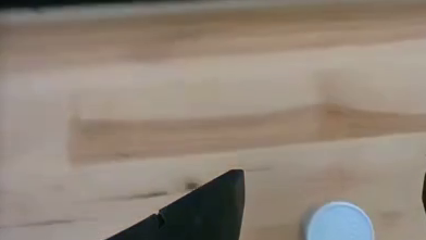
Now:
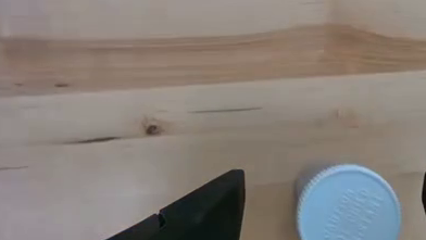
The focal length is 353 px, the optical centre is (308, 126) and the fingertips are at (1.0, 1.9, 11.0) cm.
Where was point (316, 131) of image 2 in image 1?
[314, 184]
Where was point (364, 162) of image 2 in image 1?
[351, 201]
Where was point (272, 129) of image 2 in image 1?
[281, 183]
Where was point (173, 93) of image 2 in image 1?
[207, 159]
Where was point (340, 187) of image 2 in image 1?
[334, 217]
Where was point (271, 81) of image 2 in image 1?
[279, 147]
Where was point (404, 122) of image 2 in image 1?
[380, 173]
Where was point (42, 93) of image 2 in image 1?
[109, 162]
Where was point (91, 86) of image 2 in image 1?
[146, 155]
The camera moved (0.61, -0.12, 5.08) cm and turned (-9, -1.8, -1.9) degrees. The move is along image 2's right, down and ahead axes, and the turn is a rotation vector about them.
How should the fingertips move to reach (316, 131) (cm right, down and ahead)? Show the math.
Match in image 1: (314, 184)
Lens distortion: small
Without the rotation = (314, 184) rotated by (9, 1.8, 1.9) degrees = (324, 128)
Shift in x = 324 − 316 = 8 px, too small to triangulate
Depth ≈ 14.8 cm
Right of the camera = (x − centre x) × depth / focal length = (316 − 308) × 14.8 / 353 = 0.3 cm
Down from the camera = (y − centre y) × depth / focal length = (131 − 126) × 14.8 / 353 = 0.2 cm
Offset = (right, down, depth) − fingertips = (0.3, 0.2, 14.8) − (1.0, 1.9, 11.0) = (-0.7, -1.7, 3.8) cm
Between the fingers? no
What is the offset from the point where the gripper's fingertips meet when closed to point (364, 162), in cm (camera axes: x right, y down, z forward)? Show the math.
Match in image 1: (351, 201)
Lens distortion: small, but the parallax is too slight for a reliable depth
Depth ≈ 14.9 cm
Right of the camera = (x − centre x) × depth / focal length = (364 − 308) × 14.9 / 353 = 2.4 cm
Down from the camera = (y − centre y) × depth / focal length = (162 − 126) × 14.9 / 353 = 1.5 cm
Offset = (right, down, depth) − fingertips = (2.4, 1.5, 14.9) − (1.0, 1.9, 11.0) = (1.4, -0.4, 3.9) cm
Between the fingers? no
